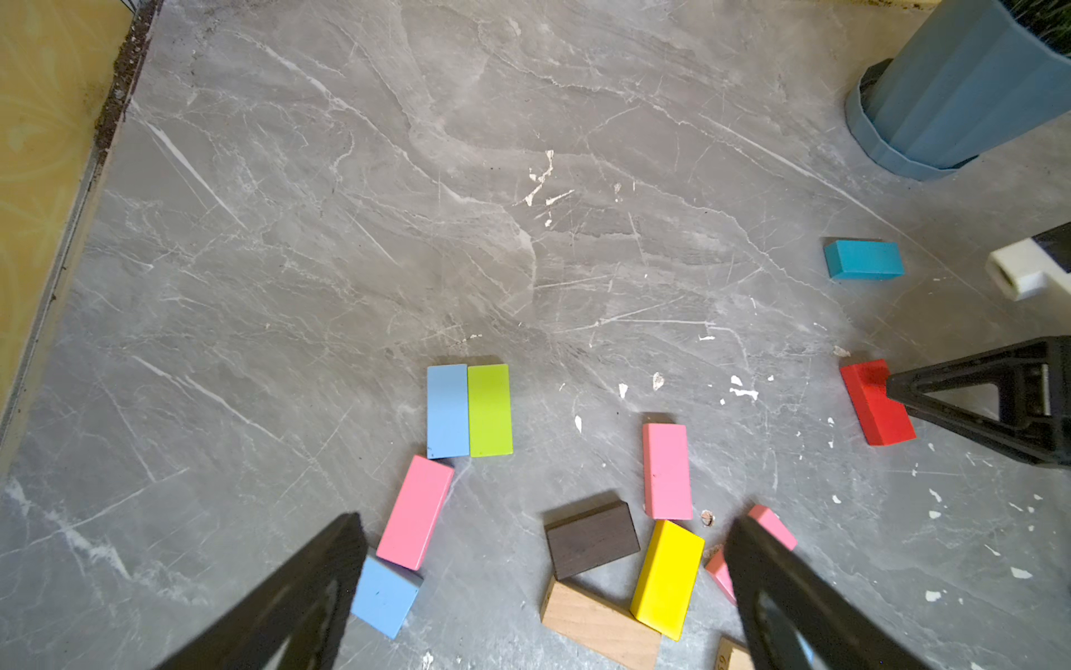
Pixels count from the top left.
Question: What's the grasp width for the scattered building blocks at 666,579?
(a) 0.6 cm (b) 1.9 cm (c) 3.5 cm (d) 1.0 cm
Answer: (c) 3.5 cm

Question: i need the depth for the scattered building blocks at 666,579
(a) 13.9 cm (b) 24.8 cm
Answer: (b) 24.8 cm

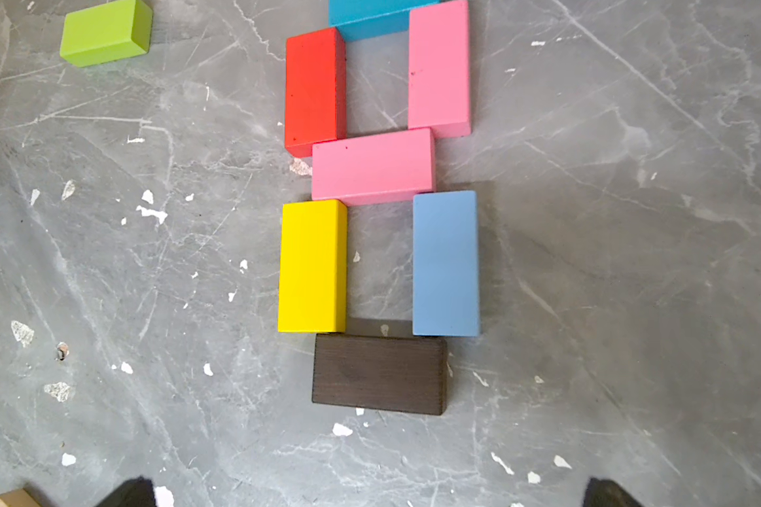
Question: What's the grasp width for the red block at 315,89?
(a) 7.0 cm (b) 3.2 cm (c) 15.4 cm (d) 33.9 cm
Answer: (b) 3.2 cm

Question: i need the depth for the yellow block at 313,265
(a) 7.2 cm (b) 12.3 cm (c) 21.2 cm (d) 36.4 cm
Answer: (c) 21.2 cm

